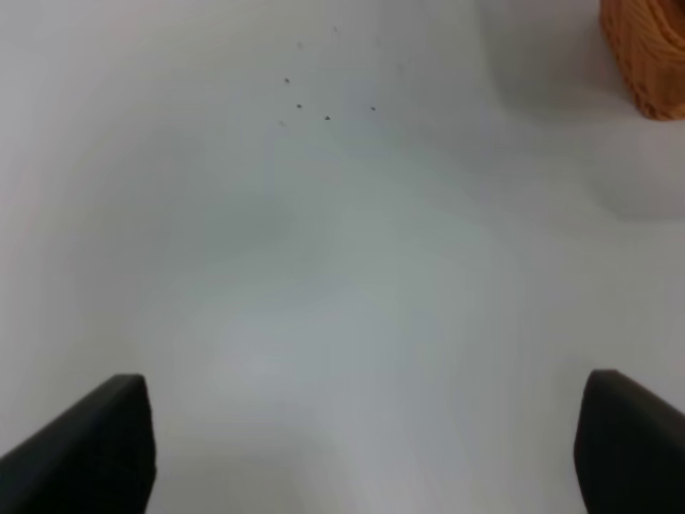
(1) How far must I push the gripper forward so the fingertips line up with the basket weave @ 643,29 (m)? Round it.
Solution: approx. 0.29 metres
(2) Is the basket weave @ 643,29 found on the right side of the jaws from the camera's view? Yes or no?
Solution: yes
